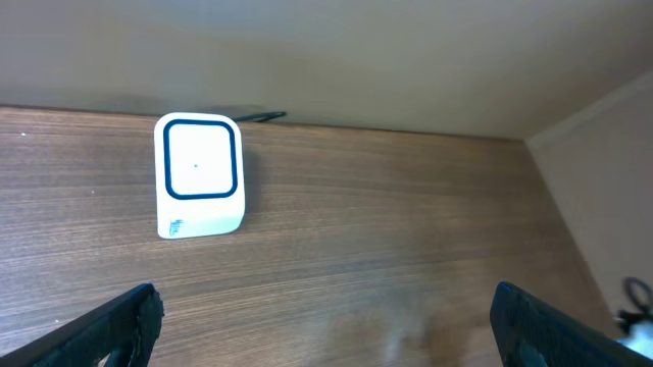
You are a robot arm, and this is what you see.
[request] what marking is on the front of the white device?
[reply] it has a dark blue rounded square outline on it.
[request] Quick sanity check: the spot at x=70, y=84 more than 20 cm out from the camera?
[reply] yes
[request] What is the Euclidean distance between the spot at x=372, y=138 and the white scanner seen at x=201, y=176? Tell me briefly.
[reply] Roughly 32.6 cm in a straight line.
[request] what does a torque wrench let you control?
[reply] how tightly a bolt is turned
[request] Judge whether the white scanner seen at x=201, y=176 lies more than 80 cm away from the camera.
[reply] no
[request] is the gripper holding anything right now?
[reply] no, its dark fingers are open with nothing between them.
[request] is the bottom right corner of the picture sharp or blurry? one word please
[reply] blurry
